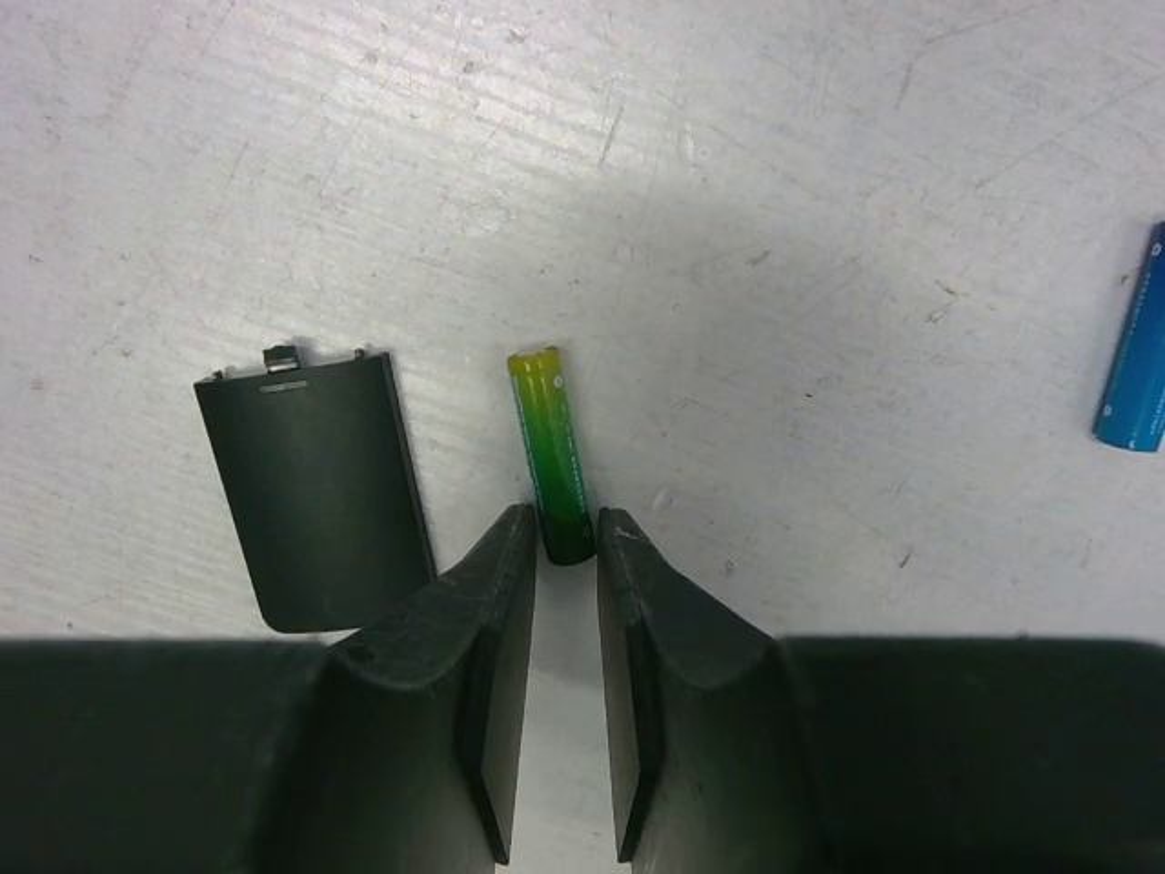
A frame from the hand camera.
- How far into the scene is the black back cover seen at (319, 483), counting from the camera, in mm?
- The black back cover seen at (319, 483) sits about 143mm away.
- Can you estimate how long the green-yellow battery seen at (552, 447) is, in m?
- Around 0.044m, longest side.
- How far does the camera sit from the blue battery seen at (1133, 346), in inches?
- I'd estimate 5.3in.
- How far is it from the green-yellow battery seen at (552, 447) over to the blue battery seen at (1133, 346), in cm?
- Looks like 11.2cm.
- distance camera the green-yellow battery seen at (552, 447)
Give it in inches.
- Maybe 5.5in.
